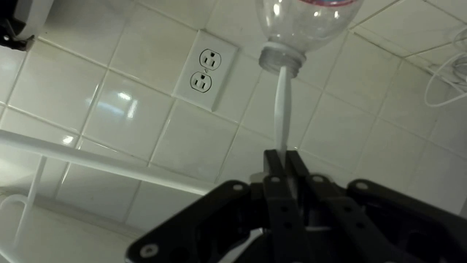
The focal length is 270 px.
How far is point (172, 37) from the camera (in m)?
0.42
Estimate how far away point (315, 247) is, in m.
0.09
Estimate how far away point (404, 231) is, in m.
0.10
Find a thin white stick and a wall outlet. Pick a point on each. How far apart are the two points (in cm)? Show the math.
Thin white stick: pixel (283, 106), depth ≈ 17.1 cm
Wall outlet: pixel (205, 71), depth ≈ 42.5 cm
Offset across the image ≈ 11.3 cm
Depth offset = 42.5 - 17.1 = 25.4 cm
Distance = √(offset across the image² + depth offset²) = √(11.3² + 25.4²) = 27.8 cm
